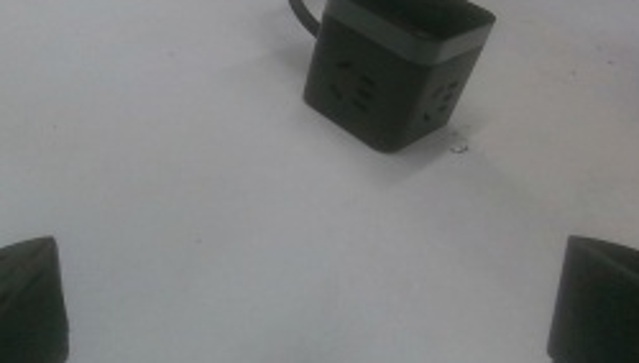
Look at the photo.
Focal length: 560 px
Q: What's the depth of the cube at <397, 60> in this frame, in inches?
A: 9.4 inches
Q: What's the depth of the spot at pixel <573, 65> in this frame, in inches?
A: 15.7 inches
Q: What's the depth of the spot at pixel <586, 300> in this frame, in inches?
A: 3.6 inches
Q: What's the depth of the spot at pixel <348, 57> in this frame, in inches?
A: 10.0 inches
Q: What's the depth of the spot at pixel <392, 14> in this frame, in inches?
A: 9.4 inches
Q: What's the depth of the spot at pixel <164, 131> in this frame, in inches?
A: 9.3 inches
